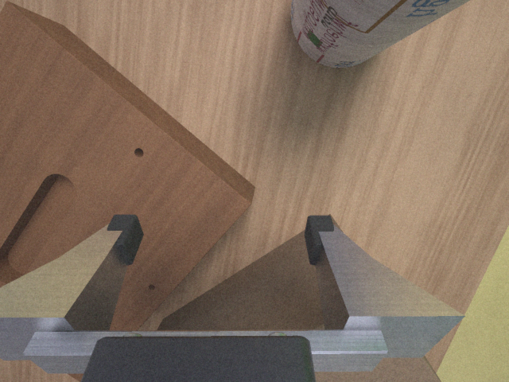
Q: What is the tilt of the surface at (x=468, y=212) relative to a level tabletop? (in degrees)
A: 0°
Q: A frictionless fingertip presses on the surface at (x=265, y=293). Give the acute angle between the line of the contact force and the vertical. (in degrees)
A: 90°
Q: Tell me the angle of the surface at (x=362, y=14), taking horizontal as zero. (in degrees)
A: 90°
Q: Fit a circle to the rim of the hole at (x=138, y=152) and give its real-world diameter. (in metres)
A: 0.006 metres
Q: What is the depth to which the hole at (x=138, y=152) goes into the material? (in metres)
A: 0.009 metres
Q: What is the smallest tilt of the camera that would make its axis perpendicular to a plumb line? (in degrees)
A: 74°
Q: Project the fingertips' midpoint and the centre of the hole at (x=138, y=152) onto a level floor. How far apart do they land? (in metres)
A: 0.064 metres
